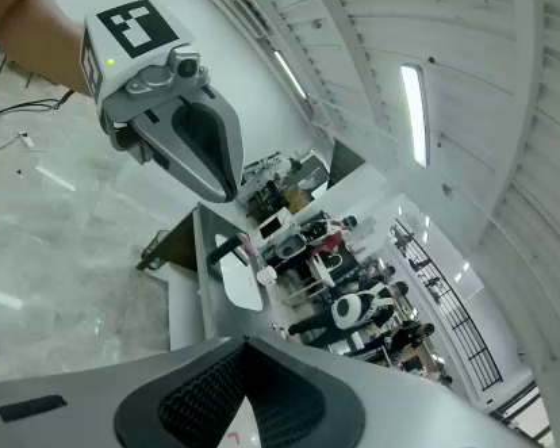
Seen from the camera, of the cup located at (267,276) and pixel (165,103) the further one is the cup located at (267,276).
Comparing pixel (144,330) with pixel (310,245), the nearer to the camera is pixel (144,330).
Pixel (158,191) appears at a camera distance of 1.98 m.
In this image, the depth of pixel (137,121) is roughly 0.14 m.
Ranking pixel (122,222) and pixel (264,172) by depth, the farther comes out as pixel (264,172).
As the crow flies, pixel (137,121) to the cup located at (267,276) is 1.04 m.
